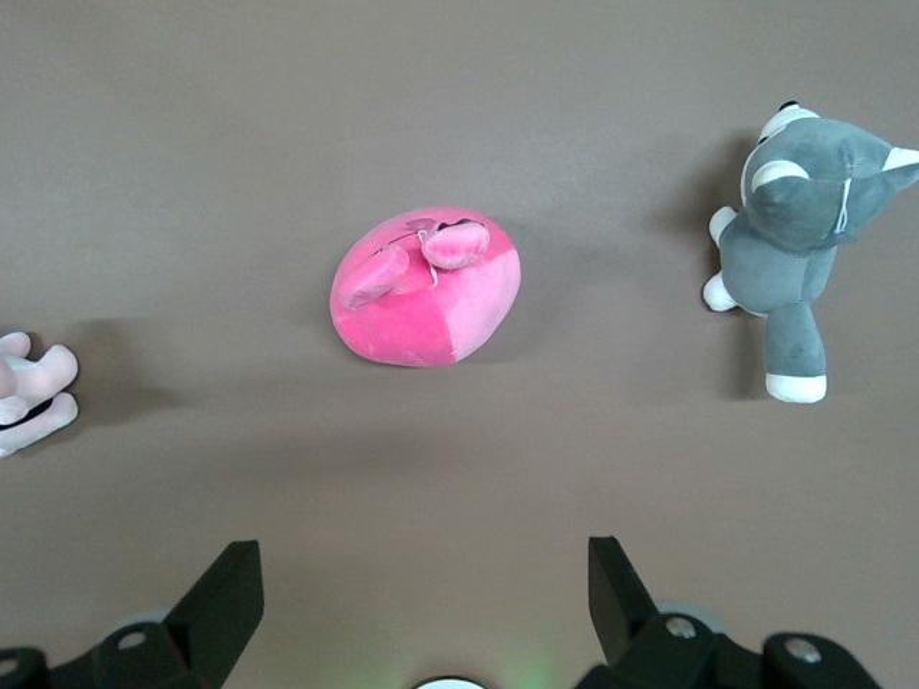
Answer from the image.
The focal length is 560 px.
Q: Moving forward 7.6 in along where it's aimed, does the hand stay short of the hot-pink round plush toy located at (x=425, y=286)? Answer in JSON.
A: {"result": true}
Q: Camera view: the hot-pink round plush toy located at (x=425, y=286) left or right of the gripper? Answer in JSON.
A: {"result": "left"}
